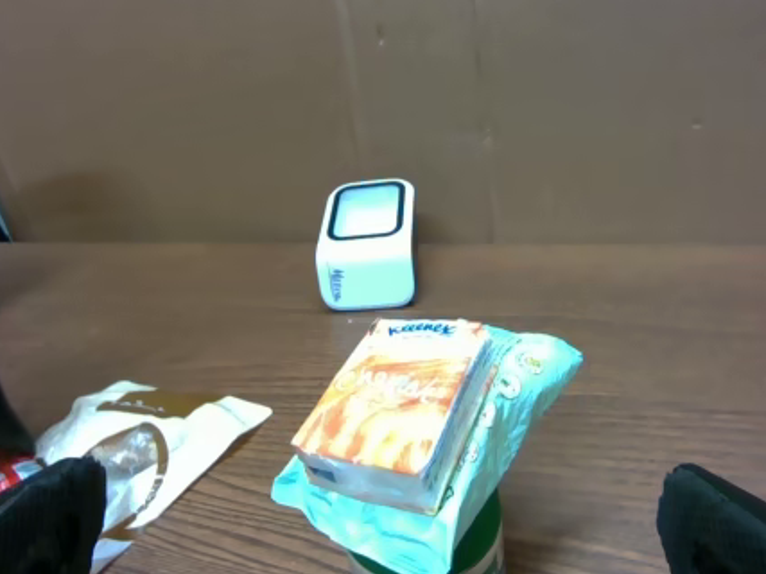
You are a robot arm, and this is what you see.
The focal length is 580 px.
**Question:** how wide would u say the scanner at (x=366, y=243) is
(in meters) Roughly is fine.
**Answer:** 0.09 meters

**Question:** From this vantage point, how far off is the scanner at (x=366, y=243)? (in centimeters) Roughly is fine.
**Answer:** 53 centimeters

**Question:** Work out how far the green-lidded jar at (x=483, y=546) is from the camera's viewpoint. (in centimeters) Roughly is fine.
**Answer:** 22 centimeters

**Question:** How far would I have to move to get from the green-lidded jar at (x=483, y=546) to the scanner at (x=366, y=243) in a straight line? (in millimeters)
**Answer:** 342 millimeters

